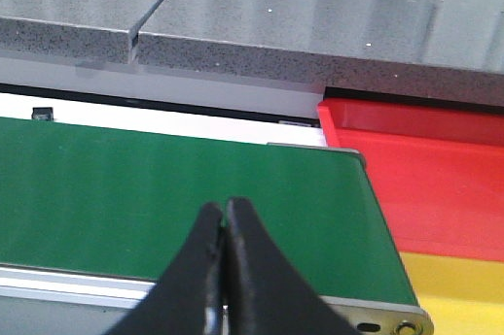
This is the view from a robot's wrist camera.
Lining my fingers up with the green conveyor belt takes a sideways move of 13.4 cm left.
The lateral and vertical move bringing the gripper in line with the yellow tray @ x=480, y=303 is 17.6 cm right and 17.7 cm down.
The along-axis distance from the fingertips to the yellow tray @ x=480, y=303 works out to 17.2 cm.
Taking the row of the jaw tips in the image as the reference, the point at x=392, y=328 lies below it.
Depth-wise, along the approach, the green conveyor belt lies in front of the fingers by 16.3 cm.
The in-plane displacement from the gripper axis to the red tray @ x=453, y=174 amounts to 23.1 cm right and 16.7 cm down.
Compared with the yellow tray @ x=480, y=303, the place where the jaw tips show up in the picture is higher.
